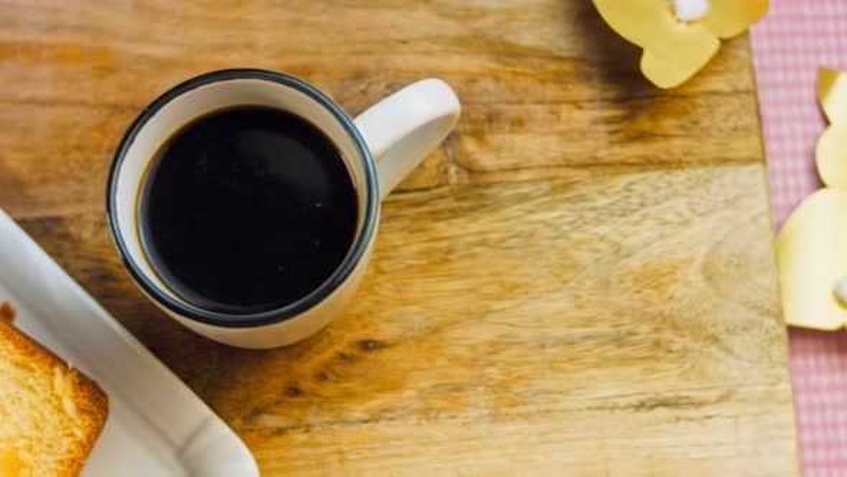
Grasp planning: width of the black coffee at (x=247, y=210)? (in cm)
My estimate is 7.3 cm.
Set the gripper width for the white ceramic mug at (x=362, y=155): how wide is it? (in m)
I'd put it at 0.084 m.
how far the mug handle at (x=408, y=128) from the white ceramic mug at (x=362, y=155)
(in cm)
Around 2.2 cm, point to point.
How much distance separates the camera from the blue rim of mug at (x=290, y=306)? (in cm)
Looks like 40.8 cm.
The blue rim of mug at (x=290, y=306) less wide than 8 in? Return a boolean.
True
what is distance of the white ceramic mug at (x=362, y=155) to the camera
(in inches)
Maybe 16.3 in.
